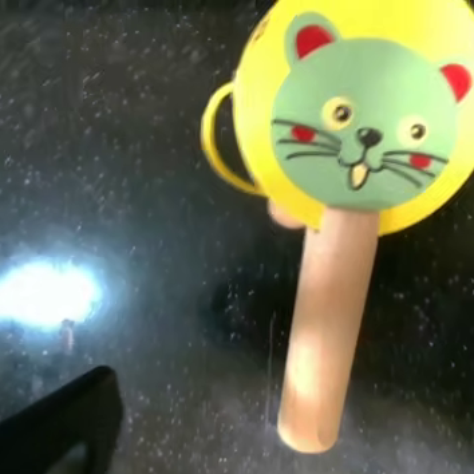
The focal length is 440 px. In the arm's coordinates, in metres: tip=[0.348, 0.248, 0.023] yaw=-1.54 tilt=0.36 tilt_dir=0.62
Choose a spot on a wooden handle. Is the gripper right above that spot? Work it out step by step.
Wooden handle: at (340, 247)
Spot straight below the gripper: (296, 379)
Offset right in the picture ≈ 0.009 m
Offset up in the picture ≈ 0.033 m
Picture right, in the arm's axes = (cos(yaw), sin(yaw)) = (cos(-1.54), sin(-1.54)) = (0.031, -1.000)
Picture up, in the arm's axes = (-sin(yaw), cos(yaw)) = (1.000, 0.031)
Move = offset right · picture right + offset up · picture up = 0.009 · (0.031, -1.000) + 0.033 · (1.000, 0.031) = (0.033, -0.008) m
New position = tip + move = (0.348, 0.248) + (0.033, -0.008) = (0.381, 0.240) m
Distance to move = √(0.033² + (-0.008)²) = 0.034 m
Lined up (within 0.02 m)? 0.034 ≥ 0.02, so no
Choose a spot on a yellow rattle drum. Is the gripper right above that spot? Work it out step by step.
Yellow rattle drum: at (360, 89)
Spot straight below the gripper: (296, 379)
Offset right in the picture ≈ 0.012 m
Offset up in the picture ≈ 0.061 m
Picture right, in the arm's axes = (cos(yaw), sin(yaw)) = (cos(-1.54), sin(-1.54)) = (0.031, -1.000)
Picture up, in the arm's axes = (-sin(yaw), cos(yaw)) = (1.000, 0.031)
Move = offset right · picture right + offset up · picture up = 0.012 · (0.031, -1.000) + 0.061 · (1.000, 0.031) = (0.061, -0.010) m
New position = tip + move = (0.348, 0.248) + (0.061, -0.010) = (0.409, 0.238) m
Distance to move = √(0.061² + (-0.010)²) = 0.062 m
Lined up (within 0.02 m)? 0.062 ≥ 0.02, so no
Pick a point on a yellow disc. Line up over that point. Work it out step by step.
Yellow disc: at (433, 27)
Spot straight below the gripper: (296, 379)
Offset right in the picture ≈ 0.023 m
Offset up in the picture ≈ 0.070 m
Picture right, in the arm's axes = (cos(yaw), sin(yaw)) = (cos(-1.54), sin(-1.54)) = (0.031, -1.000)
Picture up, in the arm's axes = (-sin(yaw), cos(yaw)) = (1.000, 0.031)
Move = offset right · picture right + offset up · picture up = 0.023 · (0.031, -1.000) + 0.070 · (1.000, 0.031) = (0.071, -0.021) m
New position = tip + move = (0.348, 0.248) + (0.071, -0.021) = (0.419, 0.227) m
Distance to move = √(0.071² + (-0.021)²) = 0.074 m
Lined up to begin with (within 0.02 m)? 0.074 ≥ 0.02, so no
